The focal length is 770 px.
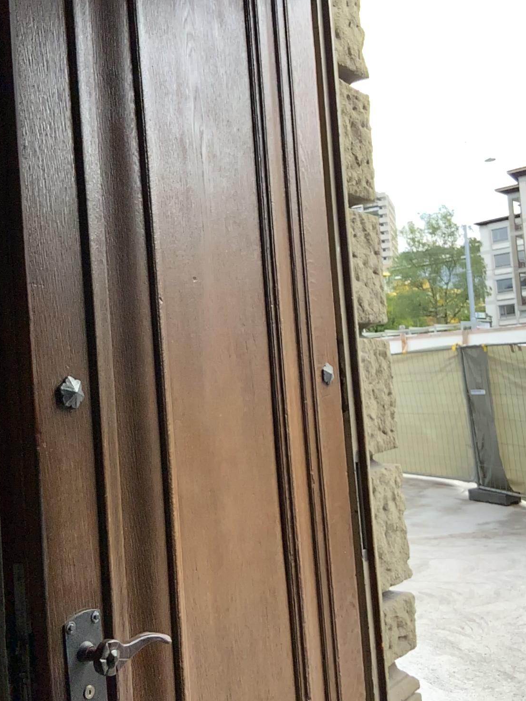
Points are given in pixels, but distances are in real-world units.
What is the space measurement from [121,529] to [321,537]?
0.76 meters

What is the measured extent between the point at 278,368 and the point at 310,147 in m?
0.70

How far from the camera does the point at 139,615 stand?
150 centimetres

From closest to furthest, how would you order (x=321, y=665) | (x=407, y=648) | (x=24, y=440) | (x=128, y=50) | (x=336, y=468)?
(x=24, y=440) → (x=128, y=50) → (x=321, y=665) → (x=336, y=468) → (x=407, y=648)

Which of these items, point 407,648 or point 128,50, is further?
point 407,648

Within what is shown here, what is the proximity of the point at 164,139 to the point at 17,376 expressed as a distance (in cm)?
66

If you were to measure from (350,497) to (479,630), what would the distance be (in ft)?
8.79

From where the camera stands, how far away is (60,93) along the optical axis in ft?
4.75

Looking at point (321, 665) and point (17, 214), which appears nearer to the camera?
point (17, 214)

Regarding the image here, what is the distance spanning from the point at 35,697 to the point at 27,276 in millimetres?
737

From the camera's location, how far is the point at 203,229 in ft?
5.88

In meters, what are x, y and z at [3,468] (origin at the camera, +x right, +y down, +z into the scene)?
(-0.46, 0.21, 1.35)

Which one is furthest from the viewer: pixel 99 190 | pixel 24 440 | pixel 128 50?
pixel 128 50

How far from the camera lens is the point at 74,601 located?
138 centimetres

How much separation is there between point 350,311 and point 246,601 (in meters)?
1.15

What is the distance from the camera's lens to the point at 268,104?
2.06 m

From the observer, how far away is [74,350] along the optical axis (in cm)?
142

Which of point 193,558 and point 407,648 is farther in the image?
point 407,648

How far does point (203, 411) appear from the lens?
68.2 inches

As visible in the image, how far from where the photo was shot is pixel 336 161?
2.42 metres

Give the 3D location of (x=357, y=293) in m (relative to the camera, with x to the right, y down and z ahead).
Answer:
(0.38, -0.23, 3.06)

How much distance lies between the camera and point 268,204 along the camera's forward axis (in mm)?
2024

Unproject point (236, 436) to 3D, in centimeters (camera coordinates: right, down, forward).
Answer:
(-6, 21, 183)
